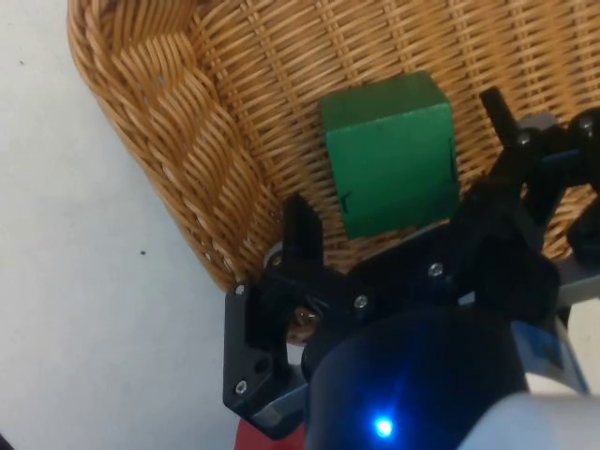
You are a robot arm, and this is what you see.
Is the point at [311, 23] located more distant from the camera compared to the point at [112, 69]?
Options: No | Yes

Yes

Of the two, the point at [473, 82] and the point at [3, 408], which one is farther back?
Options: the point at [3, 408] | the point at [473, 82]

the point at [3, 408]

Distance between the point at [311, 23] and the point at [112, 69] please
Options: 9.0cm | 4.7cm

9.0cm

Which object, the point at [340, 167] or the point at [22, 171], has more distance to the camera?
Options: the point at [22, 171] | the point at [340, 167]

the point at [22, 171]

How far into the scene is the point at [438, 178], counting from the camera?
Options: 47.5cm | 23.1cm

23.1cm

